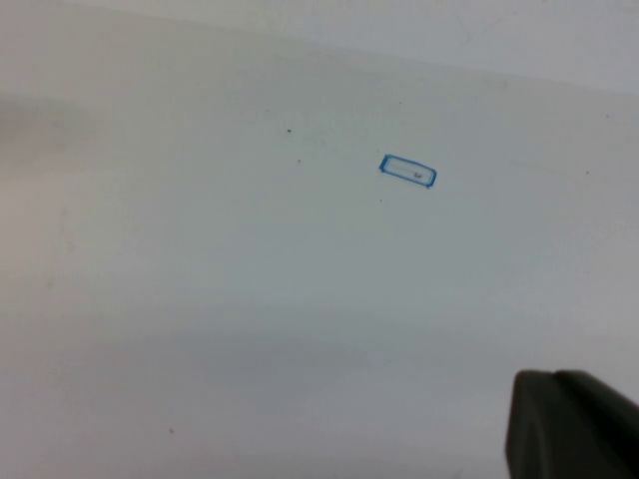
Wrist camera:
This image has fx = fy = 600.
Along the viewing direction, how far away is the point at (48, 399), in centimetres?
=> about 25.1 cm
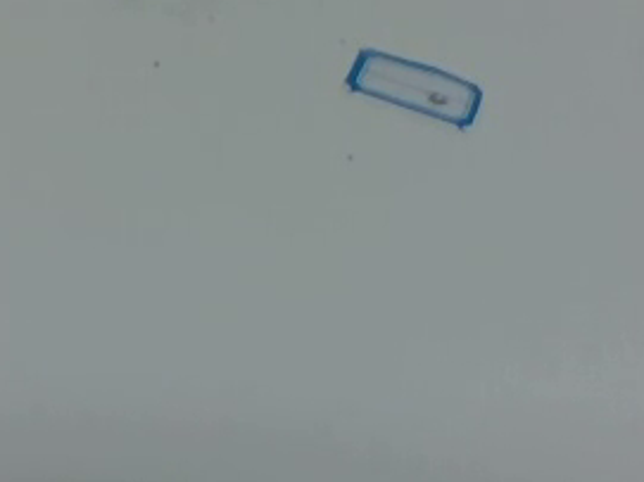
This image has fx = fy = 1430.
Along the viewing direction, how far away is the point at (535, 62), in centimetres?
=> about 44.6 cm
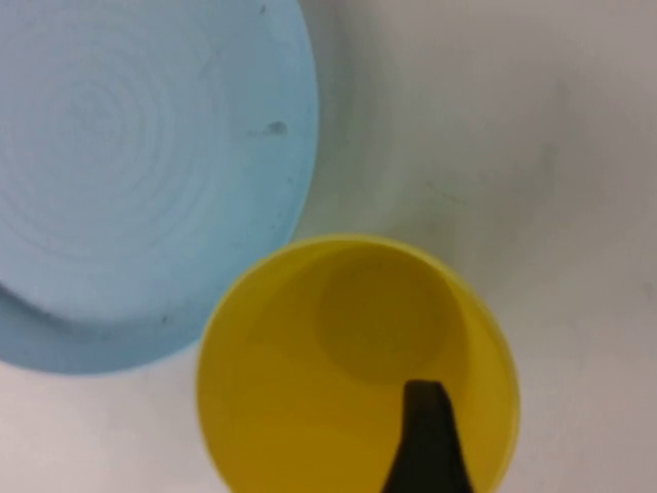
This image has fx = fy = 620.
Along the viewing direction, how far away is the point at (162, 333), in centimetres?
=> about 24.6 cm
